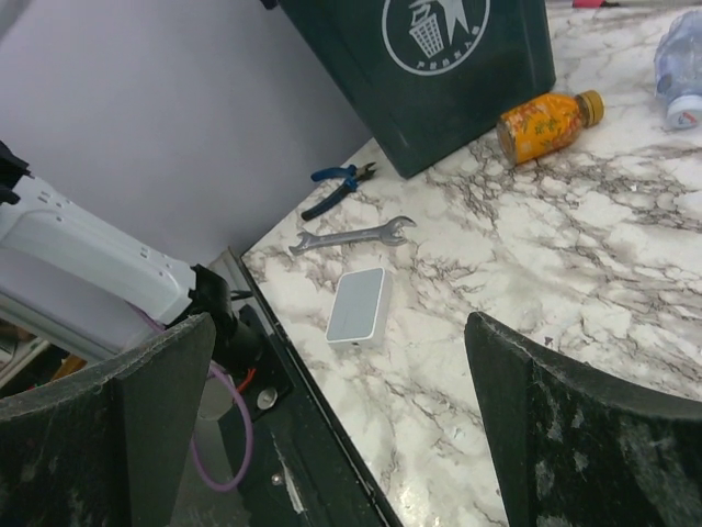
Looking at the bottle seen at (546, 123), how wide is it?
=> 0.068m, roughly.
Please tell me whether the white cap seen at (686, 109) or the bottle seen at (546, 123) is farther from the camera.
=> The bottle.
